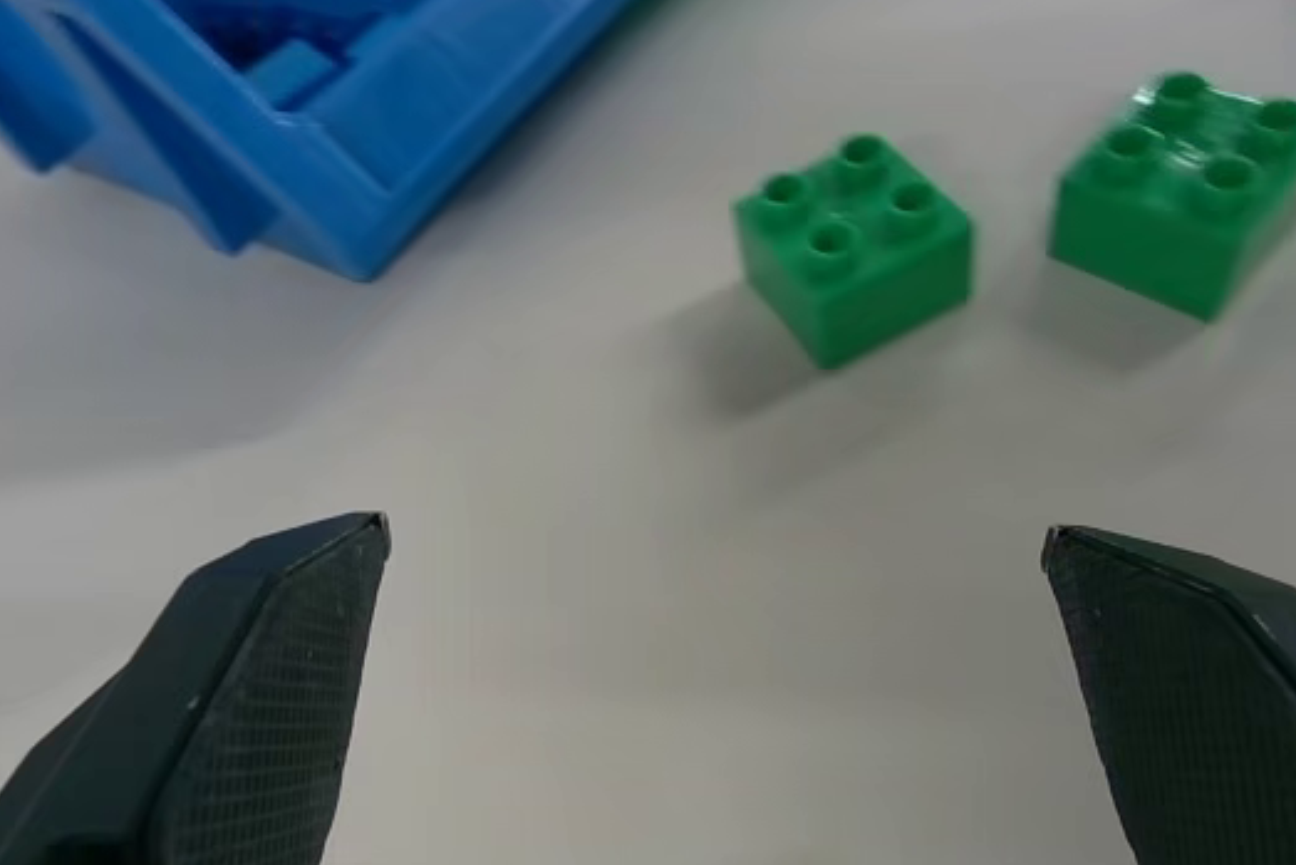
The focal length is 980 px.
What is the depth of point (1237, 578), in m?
0.08
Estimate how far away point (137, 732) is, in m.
0.06
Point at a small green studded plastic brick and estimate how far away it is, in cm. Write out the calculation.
Pixel: (856, 246)
Opposite edges: (762, 294), (944, 199)
Span in pixels = √((944 - 762)² + (294 - 199)²) = 205 px
Physical span ≈ 3.6 cm
Distance from the camera = focal length · physical span / span in pixels = 980 · 3.6 / 205 = 17.2 cm
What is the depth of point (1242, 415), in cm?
14.6
